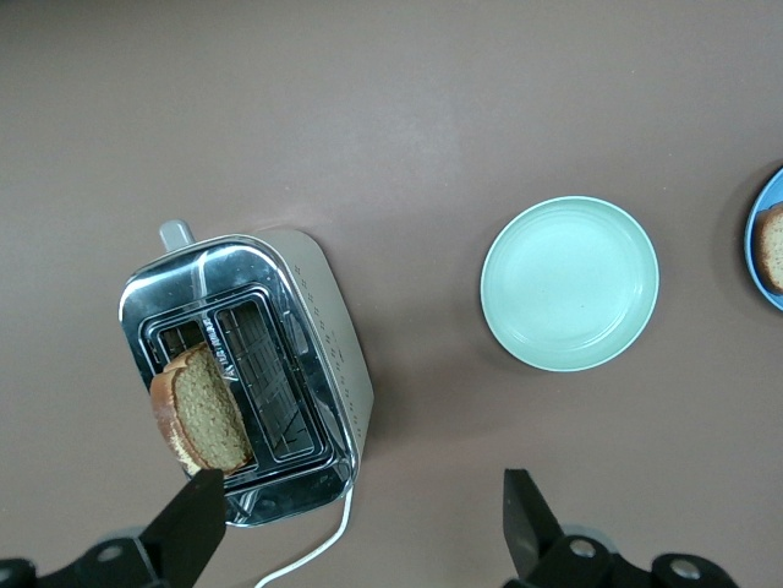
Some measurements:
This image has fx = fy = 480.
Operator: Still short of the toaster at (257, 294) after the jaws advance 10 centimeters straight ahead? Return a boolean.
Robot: true
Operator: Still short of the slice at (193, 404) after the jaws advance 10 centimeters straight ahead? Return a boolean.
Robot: true
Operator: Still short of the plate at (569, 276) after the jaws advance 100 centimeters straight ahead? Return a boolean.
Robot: false
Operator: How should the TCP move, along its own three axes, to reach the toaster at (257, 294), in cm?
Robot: 10.0 centimeters to the left / 4.7 centimeters up / 21.8 centimeters forward
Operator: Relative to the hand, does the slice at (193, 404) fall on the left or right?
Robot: left
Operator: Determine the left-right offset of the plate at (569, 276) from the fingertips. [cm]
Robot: 21.0 centimeters to the right
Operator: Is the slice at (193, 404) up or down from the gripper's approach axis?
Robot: down
